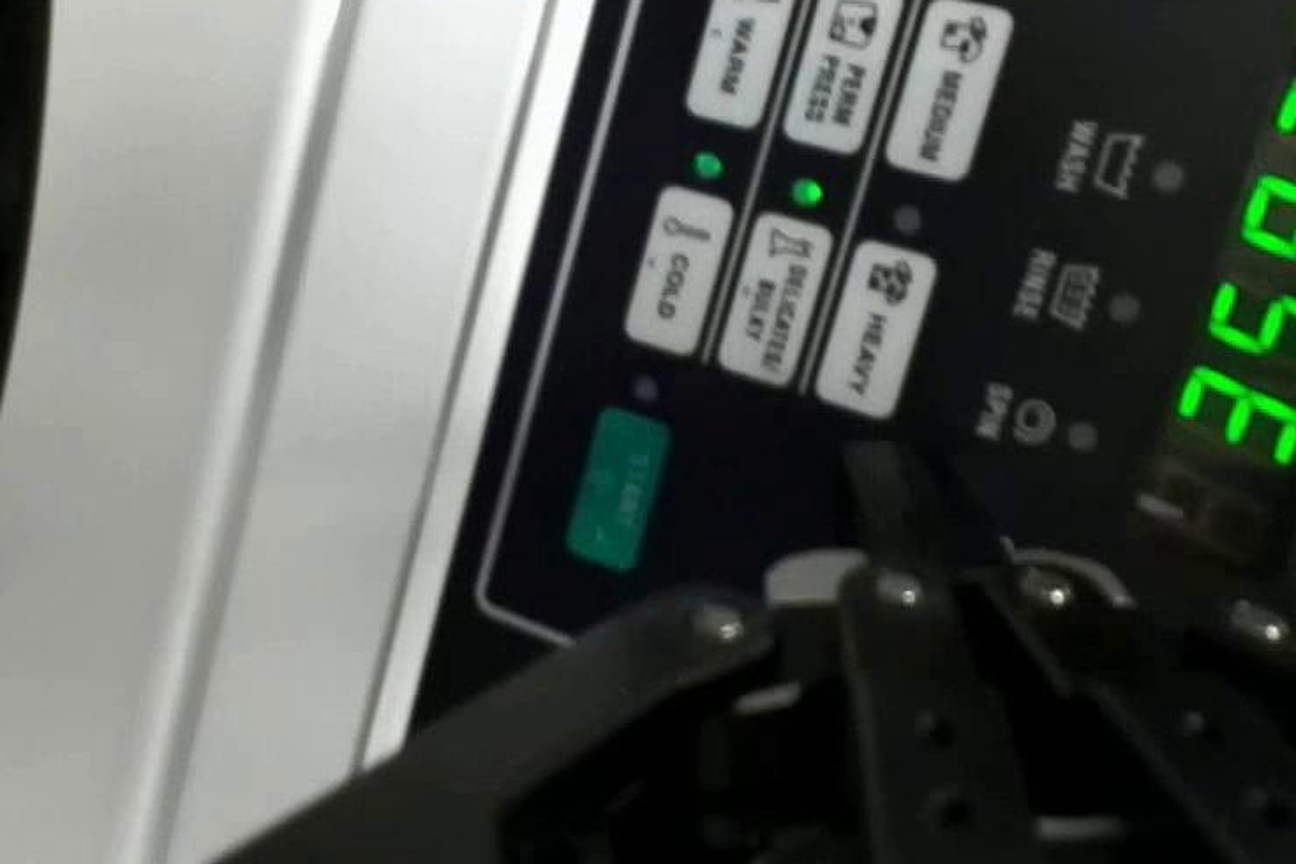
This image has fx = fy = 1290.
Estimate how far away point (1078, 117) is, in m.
0.171
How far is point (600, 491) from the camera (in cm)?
19.7
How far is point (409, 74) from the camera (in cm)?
20.7
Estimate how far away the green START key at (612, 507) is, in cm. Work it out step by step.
Real span: about 2.4 cm
Edge pixels: (596, 565), (639, 412)
Apparent span = sqrt((639 - 596)^2 + (565 - 412)^2) = 159 px
Depth = focal length * real span / apparent span = 1290 * 2.4 / 159 = 19.5 cm
